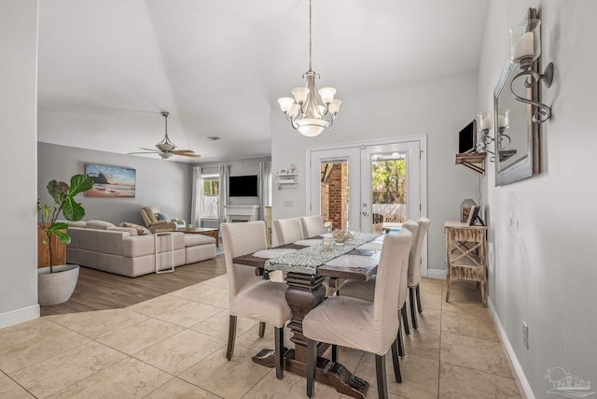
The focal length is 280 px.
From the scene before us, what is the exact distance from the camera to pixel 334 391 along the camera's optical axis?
1.63 meters

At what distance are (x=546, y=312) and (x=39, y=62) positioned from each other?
5614mm

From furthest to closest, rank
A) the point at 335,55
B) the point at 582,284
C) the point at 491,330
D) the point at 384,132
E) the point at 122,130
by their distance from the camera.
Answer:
the point at 122,130
the point at 384,132
the point at 335,55
the point at 491,330
the point at 582,284

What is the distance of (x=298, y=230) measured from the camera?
118 inches

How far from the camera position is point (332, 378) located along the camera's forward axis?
1.66 meters

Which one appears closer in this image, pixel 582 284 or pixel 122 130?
pixel 582 284

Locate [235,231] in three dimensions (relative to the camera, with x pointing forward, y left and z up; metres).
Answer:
(2.04, 0.45, -0.23)

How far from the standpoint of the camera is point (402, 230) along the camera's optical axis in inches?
65.2

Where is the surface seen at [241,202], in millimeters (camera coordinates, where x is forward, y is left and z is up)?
(9320, 1882, -92)

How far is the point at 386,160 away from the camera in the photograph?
4.35m

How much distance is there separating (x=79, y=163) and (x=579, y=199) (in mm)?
9106

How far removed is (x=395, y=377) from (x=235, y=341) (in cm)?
123

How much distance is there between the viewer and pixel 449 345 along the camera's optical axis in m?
2.17

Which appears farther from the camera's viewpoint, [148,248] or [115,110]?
[115,110]

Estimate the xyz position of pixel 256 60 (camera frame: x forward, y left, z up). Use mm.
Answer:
(3822, 571, 1870)

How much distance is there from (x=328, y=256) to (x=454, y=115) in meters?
3.18

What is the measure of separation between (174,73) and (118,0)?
1.32 meters

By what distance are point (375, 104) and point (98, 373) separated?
14.5 ft

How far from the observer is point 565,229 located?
1.09 m

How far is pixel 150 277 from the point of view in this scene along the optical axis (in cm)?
430

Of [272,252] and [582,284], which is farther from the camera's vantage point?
[272,252]

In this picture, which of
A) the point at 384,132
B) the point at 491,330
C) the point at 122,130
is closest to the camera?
the point at 491,330

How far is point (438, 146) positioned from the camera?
3.99 meters
